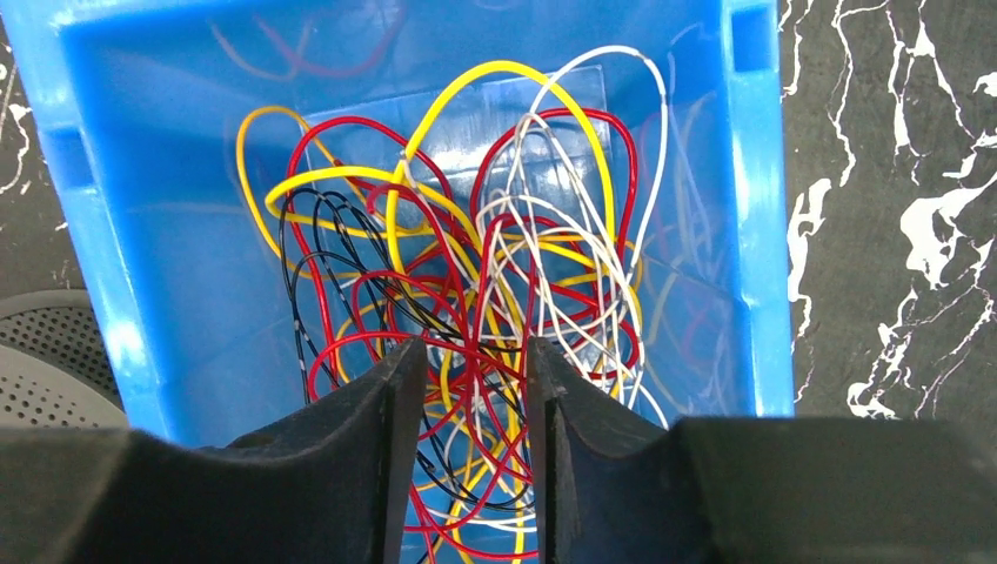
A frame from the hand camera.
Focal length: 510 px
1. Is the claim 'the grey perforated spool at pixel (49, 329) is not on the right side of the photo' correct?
Yes.
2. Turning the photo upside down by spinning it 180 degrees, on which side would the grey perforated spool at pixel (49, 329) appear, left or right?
Right.
